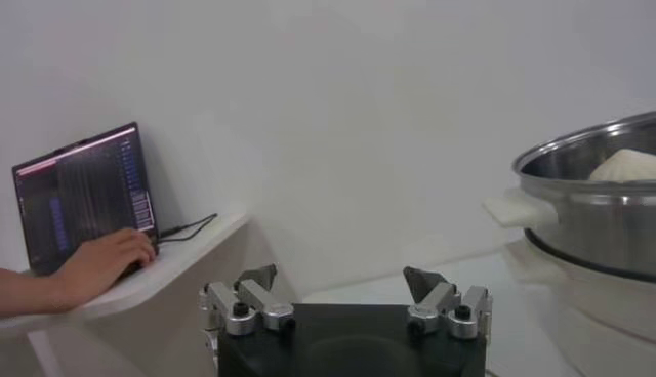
From the camera, how far is point (158, 223)? around 746mm
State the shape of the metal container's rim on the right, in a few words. Round
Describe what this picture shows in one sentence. A two-jawed gripper faces a pale wall, with a person's hand on an open laptop on a white shelf to the left and a metal pot-like container with a white handle to the right.
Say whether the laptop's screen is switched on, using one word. Yes
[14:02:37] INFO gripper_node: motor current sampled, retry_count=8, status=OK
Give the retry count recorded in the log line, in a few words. 8 retries
Could you estimate how far point (568, 351) is from the camera? around 321mm
Would you say point (636, 310) or point (198, 157) is farther from the camera? point (198, 157)
farther from camera: point (419, 251) or the point at (605, 205)? point (419, 251)
